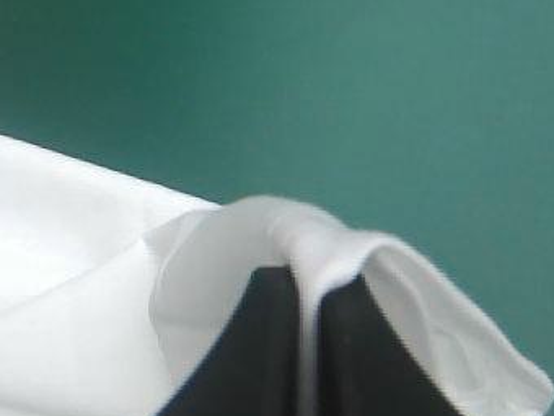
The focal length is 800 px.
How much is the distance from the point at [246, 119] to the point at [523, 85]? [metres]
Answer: approx. 0.117 metres
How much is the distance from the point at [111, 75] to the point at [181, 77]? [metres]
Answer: approx. 0.031 metres
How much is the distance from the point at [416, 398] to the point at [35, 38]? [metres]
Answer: approx. 0.316 metres
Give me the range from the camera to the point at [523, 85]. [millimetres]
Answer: approx. 330 millimetres
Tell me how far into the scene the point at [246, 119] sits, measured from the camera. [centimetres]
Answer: approx. 34.3 centimetres
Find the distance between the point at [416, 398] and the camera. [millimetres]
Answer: approx. 86 millimetres
